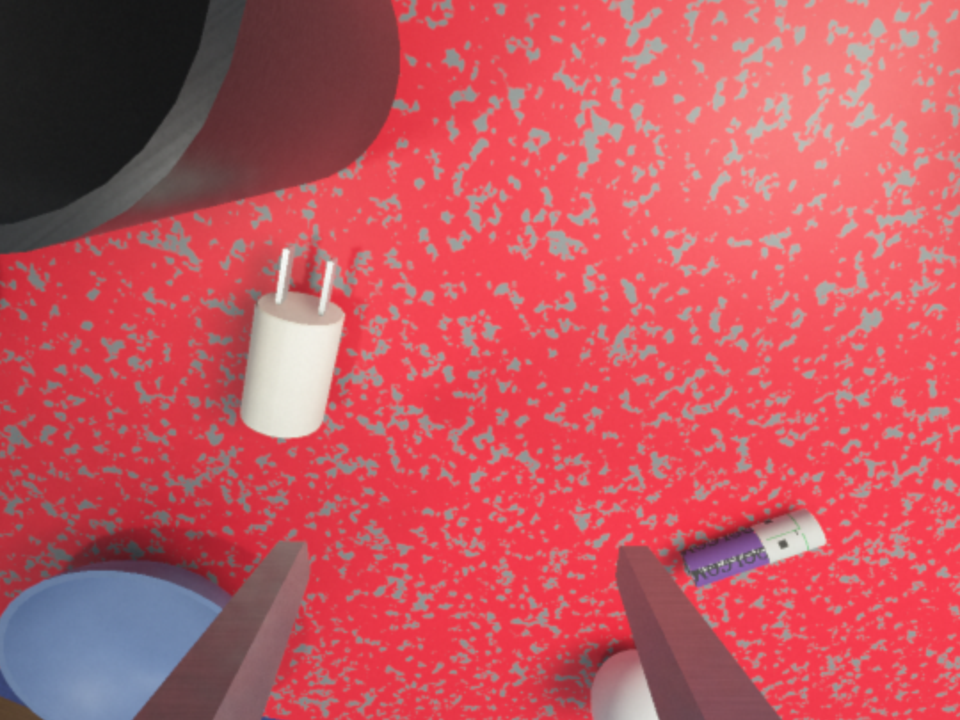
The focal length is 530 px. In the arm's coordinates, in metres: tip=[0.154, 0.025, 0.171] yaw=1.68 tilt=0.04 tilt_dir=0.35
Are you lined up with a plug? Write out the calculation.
Plug: at (290, 356)
Spot straight below the gripper: (463, 404)
Offset right in the picture ~ -0.050 m
Offset up in the picture ~ 0.029 m
Picture right, in the arm's axes = (cos(yaw), sin(yaw)) = (cos(1.68), sin(1.68)) = (-0.109, 0.994)
Picture up, in the arm's axes = (-sin(yaw), cos(yaw)) = (-0.994, -0.109)
Move = offset right * picture right + offset up * picture up = -0.050 * (-0.109, 0.994) + 0.029 * (-0.994, -0.109) = (-0.023, -0.053) m
Goal = tip + move = (0.154, 0.025) + (-0.023, -0.053) = (0.131, -0.028) m
Distance to move = sqrt((-0.023)**2 + (-0.053)**2) = 0.058 m
Lined up (within 0.02 m)? 0.058 >= 0.02, so no
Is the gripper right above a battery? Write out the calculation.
Battery: at (752, 548)
Spot straight below the gripper: (463, 404)
Offset right in the picture ~ 0.110 m
Offset up in the picture ~ -0.053 m
Picture right, in the arm's axes = (cos(yaw), sin(yaw)) = (cos(1.68), sin(1.68)) = (-0.109, 0.994)
Picture up, in the arm's axes = (-sin(yaw), cos(yaw)) = (-0.994, -0.109)
Move = offset right * picture right + offset up * picture up = 0.110 * (-0.109, 0.994) + (-0.053) * (-0.994, -0.109) = (0.041, 0.115) m
Goal = tip + move = (0.154, 0.025) + (0.041, 0.115) = (0.195, 0.140) m
Distance to move = sqrt(0.041**2 + 0.115**2) = 0.122 m
Lined up (within 0.02 m)? 0.122 >= 0.02, so no
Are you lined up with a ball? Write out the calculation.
Ball: at (628, 713)
Spot straight below the gripper: (463, 404)
Offset right in the picture ~ 0.065 m
Offset up in the picture ~ -0.116 m
Picture right, in the arm's axes = (cos(yaw), sin(yaw)) = (cos(1.68), sin(1.68)) = (-0.109, 0.994)
Picture up, in the arm's axes = (-sin(yaw), cos(yaw)) = (-0.994, -0.109)
Move = offset right * picture right + offset up * picture up = 0.065 * (-0.109, 0.994) + (-0.116) * (-0.994, -0.109) = (0.108, 0.077) m
Goal = tip + move = (0.154, 0.025) + (0.108, 0.077) = (0.262, 0.102) m
Distance to move = sqrt(0.108**2 + 0.077**2) = 0.133 m
Lined up (within 0.02 m)? 0.133 >= 0.02, so no
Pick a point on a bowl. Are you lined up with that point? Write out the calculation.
Bowl: at (102, 640)
Spot straight below the gripper: (463, 404)
Offset right in the picture ~ -0.152 m
Offset up in the picture ~ -0.111 m
Picture right, in the arm's axes = (cos(yaw), sin(yaw)) = (cos(1.68), sin(1.68)) = (-0.109, 0.994)
Picture up, in the arm's axes = (-sin(yaw), cos(yaw)) = (-0.994, -0.109)
Move = offset right * picture right + offset up * picture up = -0.152 * (-0.109, 0.994) + (-0.111) * (-0.994, -0.109) = (0.127, -0.139) m
Goal = tip + move = (0.154, 0.025) + (0.127, -0.139) = (0.281, -0.114) m
Distance to move = sqrt(0.127**2 + (-0.139)**2) = 0.188 m
Lined up (within 0.02 m)? 0.188 >= 0.02, so no
